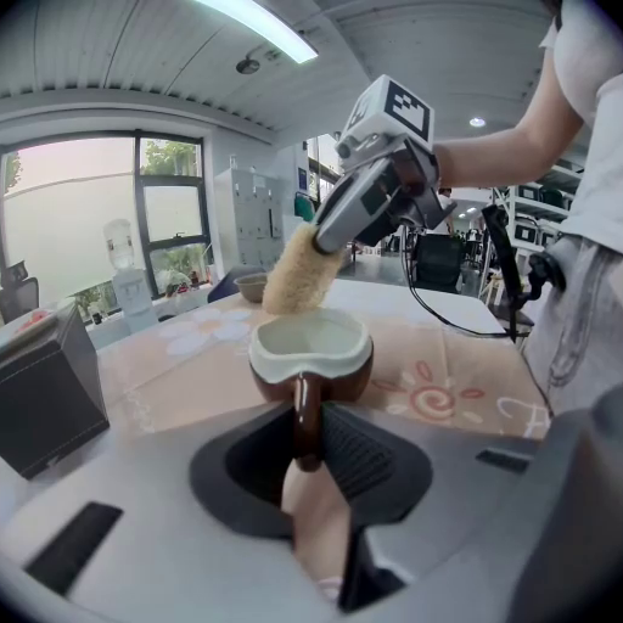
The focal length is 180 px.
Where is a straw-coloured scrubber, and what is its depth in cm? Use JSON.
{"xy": [299, 274], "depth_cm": 16.4}
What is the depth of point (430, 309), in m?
0.318
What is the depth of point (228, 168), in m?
2.068
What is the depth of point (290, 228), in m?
2.721
